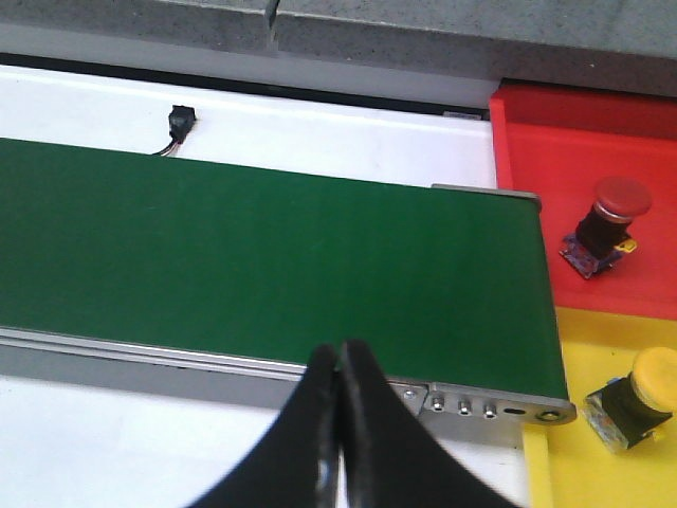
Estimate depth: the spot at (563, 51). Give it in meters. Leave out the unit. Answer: 0.458
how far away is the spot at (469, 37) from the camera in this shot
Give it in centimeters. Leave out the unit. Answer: 46.0
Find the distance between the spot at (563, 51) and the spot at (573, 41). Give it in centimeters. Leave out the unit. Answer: 1.2
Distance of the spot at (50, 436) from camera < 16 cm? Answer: Nope.
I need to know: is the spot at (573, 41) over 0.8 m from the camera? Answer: Nope.
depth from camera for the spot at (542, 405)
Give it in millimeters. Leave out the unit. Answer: 281
